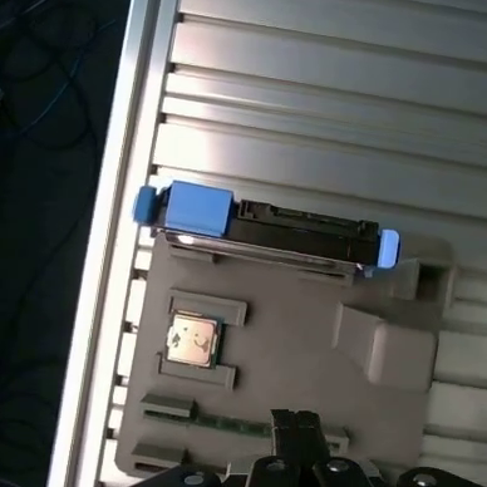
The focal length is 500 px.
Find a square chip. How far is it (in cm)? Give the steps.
Location: (192, 335)
Endpoints: (167, 335), (216, 343)
Span in pixels = √((216 − 167)² + (343 − 335)²) = 50 px
True span ≈ 3.5 cm
Depth = focal length × true span / span in pixels = 500 × 3.5 / 50 = 35.0 cm
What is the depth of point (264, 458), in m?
0.118
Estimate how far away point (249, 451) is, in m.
0.352
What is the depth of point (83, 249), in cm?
116.2
